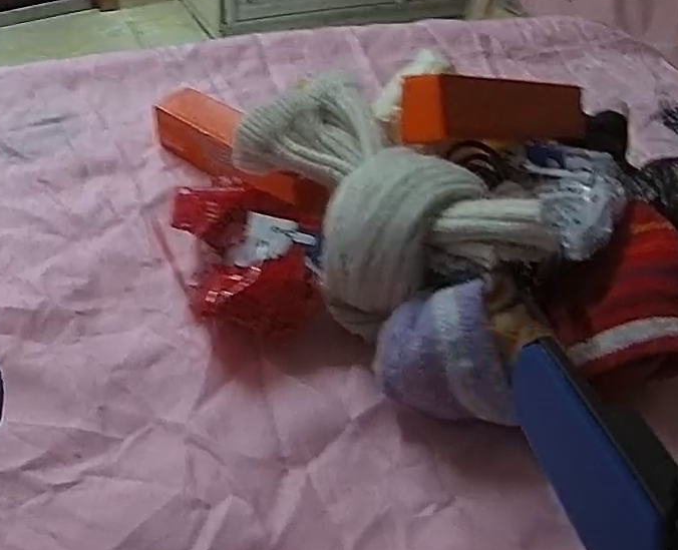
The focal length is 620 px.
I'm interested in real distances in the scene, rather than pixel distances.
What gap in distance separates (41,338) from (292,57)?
0.807 feet

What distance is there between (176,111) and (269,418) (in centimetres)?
16.1

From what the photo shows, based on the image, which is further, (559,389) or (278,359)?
(278,359)

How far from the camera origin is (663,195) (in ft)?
0.78

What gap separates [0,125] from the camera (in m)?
0.30

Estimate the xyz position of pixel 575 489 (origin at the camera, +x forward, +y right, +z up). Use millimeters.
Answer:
(94, 40, -36)

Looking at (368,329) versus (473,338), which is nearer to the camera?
(473,338)

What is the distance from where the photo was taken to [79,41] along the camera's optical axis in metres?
2.08

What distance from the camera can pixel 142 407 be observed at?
188mm

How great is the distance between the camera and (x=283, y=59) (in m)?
0.37

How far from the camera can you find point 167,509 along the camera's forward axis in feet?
0.54

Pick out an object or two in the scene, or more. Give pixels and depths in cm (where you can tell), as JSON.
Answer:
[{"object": "purple sock", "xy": [435, 349], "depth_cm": 17.1}, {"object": "white knotted rope", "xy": [400, 228]}, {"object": "orange box", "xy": [210, 148], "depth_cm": 27.1}, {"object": "pink bedsheet", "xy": [149, 479], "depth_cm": 17.1}]

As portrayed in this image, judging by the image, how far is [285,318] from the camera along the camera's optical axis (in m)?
0.20

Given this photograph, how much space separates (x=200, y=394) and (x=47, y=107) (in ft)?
0.70

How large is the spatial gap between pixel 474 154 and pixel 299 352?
96mm

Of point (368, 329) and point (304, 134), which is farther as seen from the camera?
point (304, 134)

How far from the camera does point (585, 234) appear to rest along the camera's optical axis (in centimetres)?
20.2

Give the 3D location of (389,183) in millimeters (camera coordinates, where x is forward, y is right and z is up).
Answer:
(188, 16, 28)
